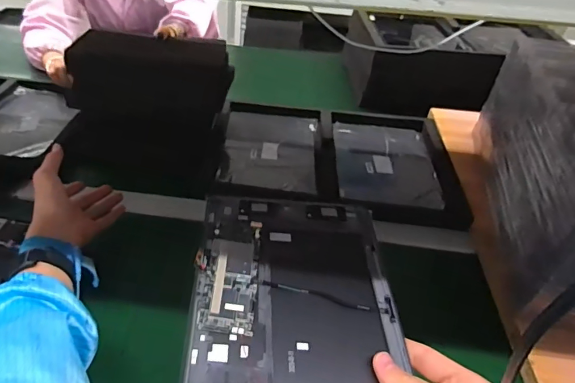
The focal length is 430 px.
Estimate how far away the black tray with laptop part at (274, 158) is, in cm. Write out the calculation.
Edges: (222, 146), (320, 146)
True size ≈ 18.2 cm
Size in pixels = 320 - 222 = 98 px
Distance = focal length · true size / size in pixels = 430 · 18.2 / 98 = 79.9 cm
